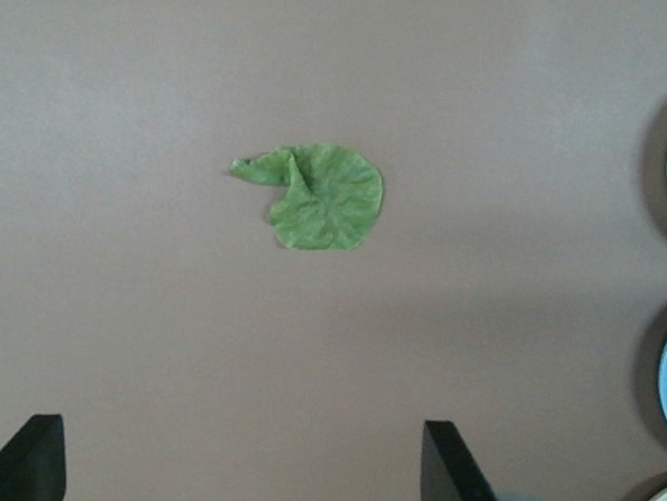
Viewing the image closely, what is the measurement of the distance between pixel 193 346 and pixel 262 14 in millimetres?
333

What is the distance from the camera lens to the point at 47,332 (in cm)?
59.3

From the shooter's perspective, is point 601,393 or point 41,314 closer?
point 41,314

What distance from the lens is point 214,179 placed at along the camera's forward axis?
58.8cm

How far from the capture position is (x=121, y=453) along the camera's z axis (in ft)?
2.017

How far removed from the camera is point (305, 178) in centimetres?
58.7

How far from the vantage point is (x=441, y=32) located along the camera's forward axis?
1.927 feet

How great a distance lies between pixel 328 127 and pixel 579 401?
1.232 ft

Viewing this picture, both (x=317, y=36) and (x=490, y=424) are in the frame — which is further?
(x=490, y=424)

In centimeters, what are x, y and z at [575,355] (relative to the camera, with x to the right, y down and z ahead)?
(24.2, 10.5, 63.9)

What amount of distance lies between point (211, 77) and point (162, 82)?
4.8 cm

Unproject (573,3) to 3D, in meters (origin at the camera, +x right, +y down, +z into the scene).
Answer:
(0.231, -0.239, 0.594)

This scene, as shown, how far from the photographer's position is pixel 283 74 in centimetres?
58.0

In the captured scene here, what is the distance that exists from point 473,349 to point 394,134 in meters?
0.229

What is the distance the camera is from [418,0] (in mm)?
582

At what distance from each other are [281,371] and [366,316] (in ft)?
0.333

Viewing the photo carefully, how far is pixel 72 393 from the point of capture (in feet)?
1.979

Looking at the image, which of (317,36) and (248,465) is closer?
(317,36)

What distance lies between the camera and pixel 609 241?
24.66 inches

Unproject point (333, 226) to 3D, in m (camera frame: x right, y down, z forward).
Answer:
(-0.001, -0.024, 0.599)

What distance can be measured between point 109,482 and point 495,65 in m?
0.571
